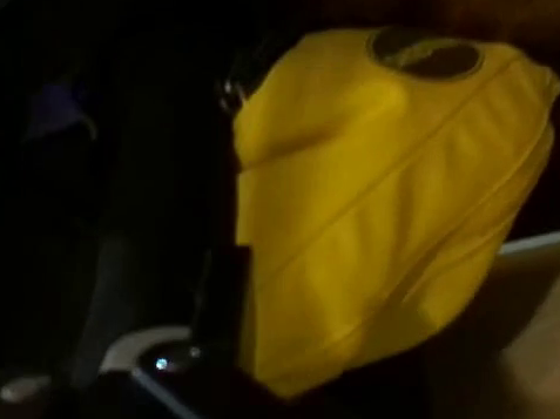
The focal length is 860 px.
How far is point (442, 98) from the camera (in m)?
0.260
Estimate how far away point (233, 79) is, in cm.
27.1
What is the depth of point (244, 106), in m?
0.266
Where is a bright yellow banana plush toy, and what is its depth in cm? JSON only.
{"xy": [395, 133], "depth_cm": 25.6}
